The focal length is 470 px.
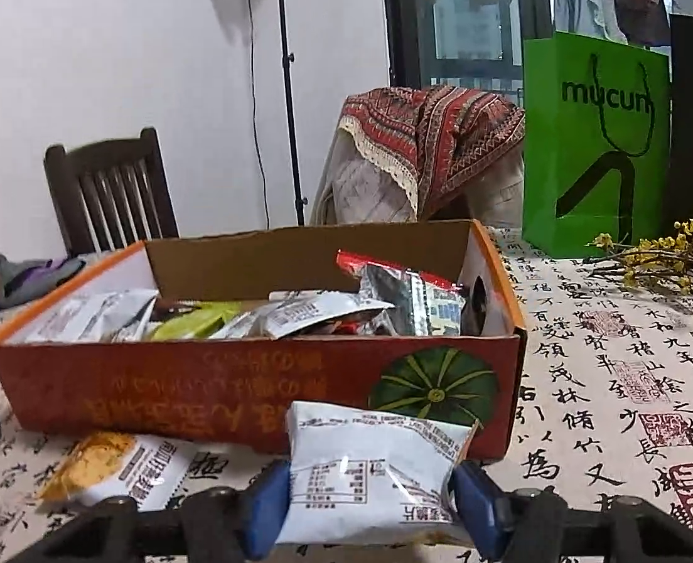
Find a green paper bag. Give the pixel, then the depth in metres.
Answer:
[592,145], 0.467 metres

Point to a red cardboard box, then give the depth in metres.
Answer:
(184, 402), 0.226 metres

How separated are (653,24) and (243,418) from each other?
3.303 metres

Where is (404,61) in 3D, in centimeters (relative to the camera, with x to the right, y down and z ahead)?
(22.8, -94.4, 182.4)

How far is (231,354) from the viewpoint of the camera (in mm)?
208

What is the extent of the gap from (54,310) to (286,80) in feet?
5.010

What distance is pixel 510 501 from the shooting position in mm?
89

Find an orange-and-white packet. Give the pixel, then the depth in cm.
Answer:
(122, 469), 20.3 cm

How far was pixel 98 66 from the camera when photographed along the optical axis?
97.8 centimetres

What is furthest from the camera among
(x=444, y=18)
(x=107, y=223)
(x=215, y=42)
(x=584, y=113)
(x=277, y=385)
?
(x=444, y=18)

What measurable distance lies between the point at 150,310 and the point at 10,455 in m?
0.144

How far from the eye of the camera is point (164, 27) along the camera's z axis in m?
1.246

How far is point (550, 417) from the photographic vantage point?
0.784 ft

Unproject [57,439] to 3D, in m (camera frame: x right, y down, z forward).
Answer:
(-0.195, 0.096, 0.255)

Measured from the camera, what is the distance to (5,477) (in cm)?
21.9

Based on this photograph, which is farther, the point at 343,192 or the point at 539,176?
the point at 343,192

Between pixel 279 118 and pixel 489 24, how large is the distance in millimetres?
1018

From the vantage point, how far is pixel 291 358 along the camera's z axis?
0.673 ft

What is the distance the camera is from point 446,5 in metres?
1.799

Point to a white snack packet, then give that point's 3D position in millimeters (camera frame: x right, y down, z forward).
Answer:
[373, 472], at (8, 55, 128)

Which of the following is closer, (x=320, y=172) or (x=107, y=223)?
(x=107, y=223)
